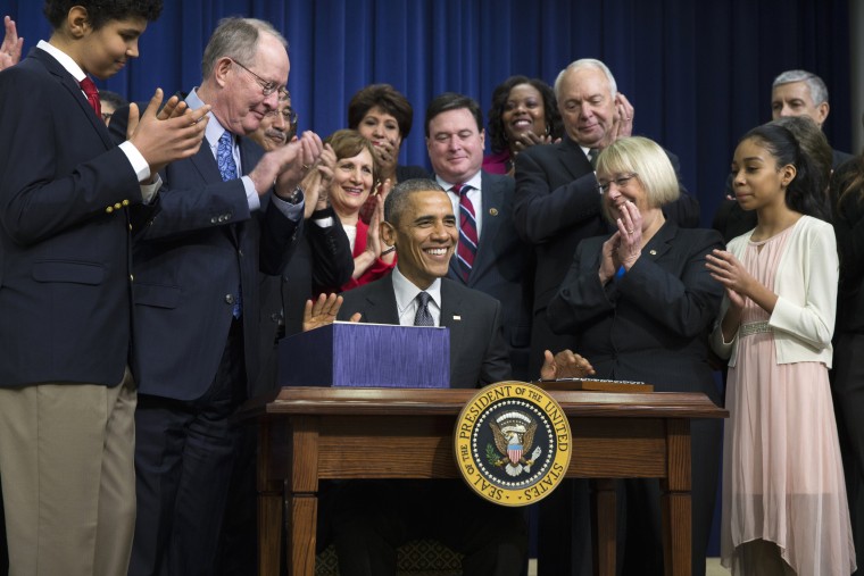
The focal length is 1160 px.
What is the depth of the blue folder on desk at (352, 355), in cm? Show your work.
Edges: (277, 354), (449, 356)
Real size: about 34.8 cm
Apparent size = sqrt((449 - 277)^2 + (356 - 354)^2) = 172 px
Distance from the camera = focal length * real size / apparent size = 1160 * 34.8 / 172 = 234.7 cm
